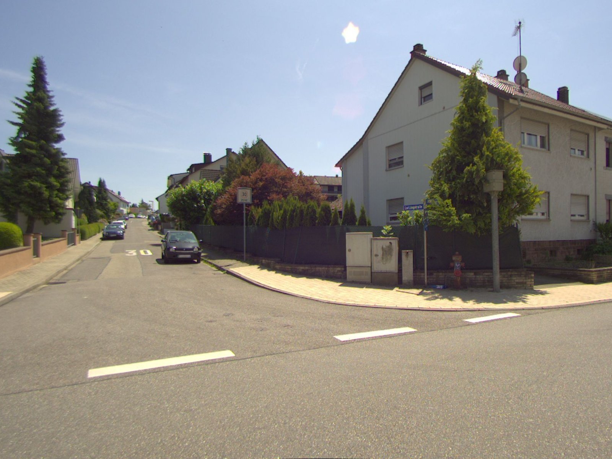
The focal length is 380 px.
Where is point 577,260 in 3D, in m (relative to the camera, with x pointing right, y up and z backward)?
(11.82, -1.30, -15.79)

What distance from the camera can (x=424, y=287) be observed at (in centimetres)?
1019

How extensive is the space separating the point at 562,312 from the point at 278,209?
10058 mm

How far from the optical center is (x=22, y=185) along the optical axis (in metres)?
26.5

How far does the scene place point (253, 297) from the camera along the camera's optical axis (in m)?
8.98

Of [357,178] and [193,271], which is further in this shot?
[357,178]

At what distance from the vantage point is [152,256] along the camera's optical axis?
773 inches

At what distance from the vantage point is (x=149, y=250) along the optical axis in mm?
23133

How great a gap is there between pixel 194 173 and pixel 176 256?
3840 centimetres

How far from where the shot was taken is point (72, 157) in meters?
54.0

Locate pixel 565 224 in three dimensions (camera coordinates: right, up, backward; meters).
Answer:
(12.79, 0.23, -17.97)

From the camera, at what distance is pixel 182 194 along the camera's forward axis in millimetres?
31186

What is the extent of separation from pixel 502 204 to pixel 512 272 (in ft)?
7.16

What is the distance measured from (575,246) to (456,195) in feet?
39.7

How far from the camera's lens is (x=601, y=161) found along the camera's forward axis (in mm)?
20000

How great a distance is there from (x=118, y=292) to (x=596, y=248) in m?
20.4

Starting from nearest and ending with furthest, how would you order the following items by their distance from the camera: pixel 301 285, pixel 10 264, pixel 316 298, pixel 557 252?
pixel 316 298 → pixel 301 285 → pixel 10 264 → pixel 557 252

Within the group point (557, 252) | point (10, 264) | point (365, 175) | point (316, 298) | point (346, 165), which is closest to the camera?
point (316, 298)

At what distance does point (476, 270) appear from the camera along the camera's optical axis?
35.3 feet

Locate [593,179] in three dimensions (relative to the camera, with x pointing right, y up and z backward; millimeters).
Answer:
(15206, 2522, -19199)

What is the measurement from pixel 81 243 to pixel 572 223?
1253 inches

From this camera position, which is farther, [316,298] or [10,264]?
[10,264]

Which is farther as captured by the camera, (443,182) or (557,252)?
(557,252)
